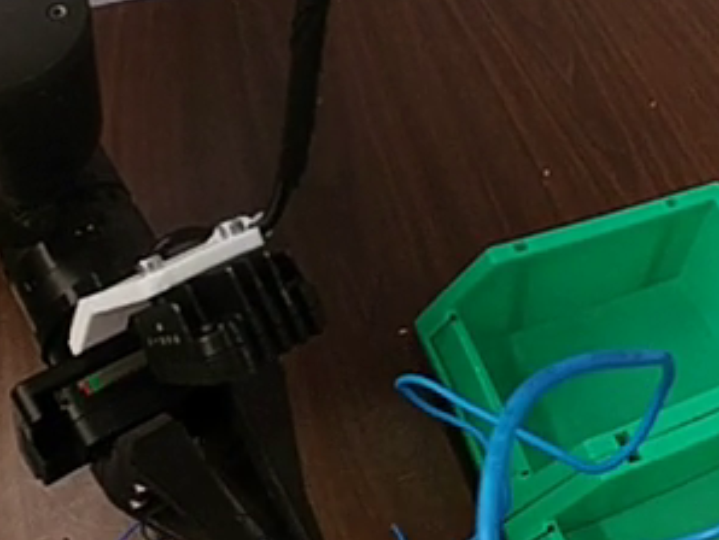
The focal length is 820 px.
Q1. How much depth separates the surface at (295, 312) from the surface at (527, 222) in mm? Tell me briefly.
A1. 316 millimeters.

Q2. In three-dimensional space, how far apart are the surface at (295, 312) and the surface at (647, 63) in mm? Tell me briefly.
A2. Straight line: 490 millimeters.

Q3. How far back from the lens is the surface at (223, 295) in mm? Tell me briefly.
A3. Somewhere near 189 millimeters.

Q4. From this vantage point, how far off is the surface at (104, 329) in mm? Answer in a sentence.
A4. I'd say 239 millimeters.

